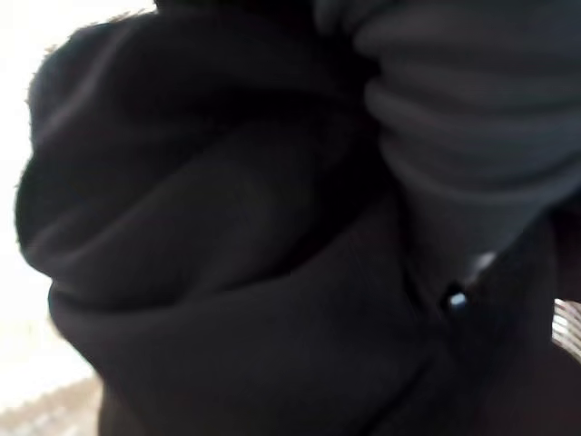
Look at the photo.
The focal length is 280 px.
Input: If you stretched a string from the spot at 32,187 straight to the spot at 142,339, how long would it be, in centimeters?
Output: approximately 4.5 centimeters
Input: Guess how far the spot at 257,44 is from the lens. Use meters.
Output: approximately 0.063 meters
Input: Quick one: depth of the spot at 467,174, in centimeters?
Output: approximately 6.1 centimeters
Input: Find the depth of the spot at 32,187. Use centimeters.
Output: approximately 6.7 centimeters
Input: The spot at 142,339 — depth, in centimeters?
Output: approximately 6.6 centimeters
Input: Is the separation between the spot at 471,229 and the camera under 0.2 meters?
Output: yes
